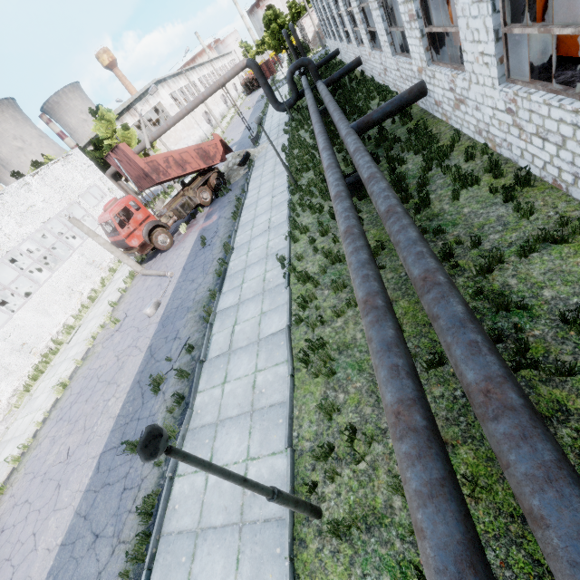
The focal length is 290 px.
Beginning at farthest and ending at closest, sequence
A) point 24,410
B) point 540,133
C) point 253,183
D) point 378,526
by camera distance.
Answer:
point 253,183
point 24,410
point 540,133
point 378,526

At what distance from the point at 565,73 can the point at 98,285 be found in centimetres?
2571

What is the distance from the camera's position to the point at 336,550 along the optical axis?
4.12 metres

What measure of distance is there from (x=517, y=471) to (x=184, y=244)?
58.1 ft

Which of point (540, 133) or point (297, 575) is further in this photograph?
point (540, 133)

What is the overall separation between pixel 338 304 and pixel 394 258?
182 centimetres

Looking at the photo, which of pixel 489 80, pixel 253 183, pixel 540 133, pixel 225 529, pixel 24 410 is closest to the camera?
pixel 225 529

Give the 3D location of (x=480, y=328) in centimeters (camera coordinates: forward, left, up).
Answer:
(390, -256, -52)

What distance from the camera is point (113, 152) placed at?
17031mm

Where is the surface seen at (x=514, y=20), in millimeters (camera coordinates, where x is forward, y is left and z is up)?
(6273, -4852, 5832)

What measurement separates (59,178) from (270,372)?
25781mm

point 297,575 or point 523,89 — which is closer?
point 297,575

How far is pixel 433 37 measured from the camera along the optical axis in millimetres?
9859

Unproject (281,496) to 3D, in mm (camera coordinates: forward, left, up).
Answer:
(3818, 113, -2715)

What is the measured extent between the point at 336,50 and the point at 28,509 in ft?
129

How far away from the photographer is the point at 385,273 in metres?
7.15

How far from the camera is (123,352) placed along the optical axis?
1212 cm

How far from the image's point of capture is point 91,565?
612cm

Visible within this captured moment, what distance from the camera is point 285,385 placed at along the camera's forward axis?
652 cm

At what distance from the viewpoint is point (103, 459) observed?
27.0 feet

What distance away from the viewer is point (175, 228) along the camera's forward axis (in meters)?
21.3

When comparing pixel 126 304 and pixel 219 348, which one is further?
pixel 126 304

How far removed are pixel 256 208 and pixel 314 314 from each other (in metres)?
9.21
